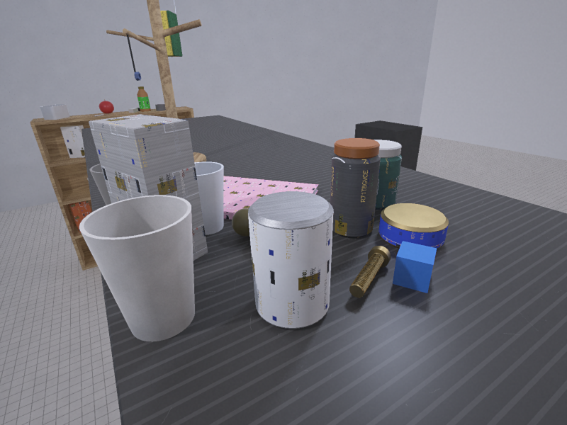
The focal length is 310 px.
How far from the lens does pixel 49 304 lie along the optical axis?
1601 mm

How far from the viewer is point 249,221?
0.265 m

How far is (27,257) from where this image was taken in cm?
201.7

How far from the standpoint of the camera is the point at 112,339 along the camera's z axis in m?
0.282

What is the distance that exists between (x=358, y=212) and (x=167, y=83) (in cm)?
56.5

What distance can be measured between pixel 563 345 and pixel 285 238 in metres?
0.252

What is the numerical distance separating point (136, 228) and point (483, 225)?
462 mm

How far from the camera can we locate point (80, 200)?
1731mm

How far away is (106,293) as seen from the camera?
1.118 feet

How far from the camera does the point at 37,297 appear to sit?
1654mm

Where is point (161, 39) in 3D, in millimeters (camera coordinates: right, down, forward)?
(-268, -380, 686)

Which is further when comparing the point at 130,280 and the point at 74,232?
the point at 74,232

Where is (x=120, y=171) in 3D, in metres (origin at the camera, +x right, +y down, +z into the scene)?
(-0.181, -0.045, 0.346)

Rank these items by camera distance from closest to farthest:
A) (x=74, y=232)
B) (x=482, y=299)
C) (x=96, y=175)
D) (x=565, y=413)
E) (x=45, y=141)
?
(x=565, y=413) < (x=482, y=299) < (x=96, y=175) < (x=45, y=141) < (x=74, y=232)

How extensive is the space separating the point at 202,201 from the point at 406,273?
0.892 feet

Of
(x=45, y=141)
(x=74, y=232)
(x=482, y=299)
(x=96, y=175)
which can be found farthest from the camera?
(x=74, y=232)

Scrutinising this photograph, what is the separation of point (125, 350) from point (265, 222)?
0.167 metres

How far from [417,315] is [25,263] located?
7.888 feet

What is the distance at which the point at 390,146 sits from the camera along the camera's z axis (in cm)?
48.8

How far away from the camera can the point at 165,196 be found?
29.3 cm

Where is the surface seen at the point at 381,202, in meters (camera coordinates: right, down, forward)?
(0.160, -0.017, 0.508)

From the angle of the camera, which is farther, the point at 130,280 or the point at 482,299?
the point at 482,299

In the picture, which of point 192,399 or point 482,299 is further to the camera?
point 482,299
